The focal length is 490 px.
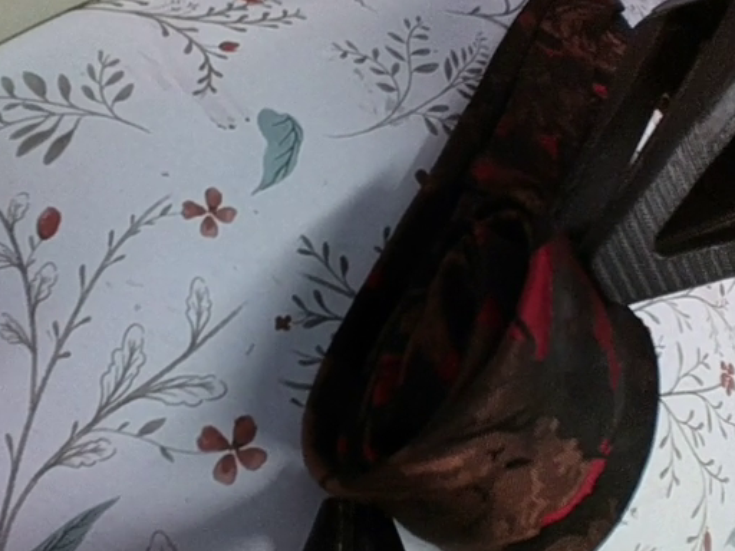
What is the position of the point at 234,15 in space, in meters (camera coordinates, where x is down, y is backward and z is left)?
(-0.083, -0.138, 0.042)

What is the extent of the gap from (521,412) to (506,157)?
9.2 centimetres

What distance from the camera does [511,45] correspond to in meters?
0.187

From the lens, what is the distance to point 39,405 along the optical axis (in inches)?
3.17

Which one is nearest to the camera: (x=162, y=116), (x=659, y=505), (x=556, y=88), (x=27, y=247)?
(x=27, y=247)

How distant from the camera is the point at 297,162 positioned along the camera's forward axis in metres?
0.126

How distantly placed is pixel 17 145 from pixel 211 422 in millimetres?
82

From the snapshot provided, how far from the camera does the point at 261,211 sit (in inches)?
4.61

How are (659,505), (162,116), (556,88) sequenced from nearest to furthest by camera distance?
(162,116)
(659,505)
(556,88)

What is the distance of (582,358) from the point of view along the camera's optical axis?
7.8cm

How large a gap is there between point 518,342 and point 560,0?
240mm

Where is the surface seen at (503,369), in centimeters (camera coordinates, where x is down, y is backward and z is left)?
(1.4, -7.1, -2.0)

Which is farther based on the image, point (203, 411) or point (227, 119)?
point (227, 119)

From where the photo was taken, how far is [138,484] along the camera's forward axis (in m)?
0.084

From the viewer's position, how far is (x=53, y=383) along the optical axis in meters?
0.083

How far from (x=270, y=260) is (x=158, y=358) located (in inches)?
1.37

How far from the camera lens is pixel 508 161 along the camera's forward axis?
5.53 inches

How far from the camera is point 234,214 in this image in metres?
0.114

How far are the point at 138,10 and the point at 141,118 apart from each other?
0.145 feet

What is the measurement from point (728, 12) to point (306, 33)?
124 millimetres

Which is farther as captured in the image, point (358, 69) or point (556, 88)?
point (556, 88)

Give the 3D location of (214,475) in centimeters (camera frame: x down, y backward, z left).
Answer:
(4.1, -9.1, 3.1)

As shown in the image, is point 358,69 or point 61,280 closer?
point 61,280
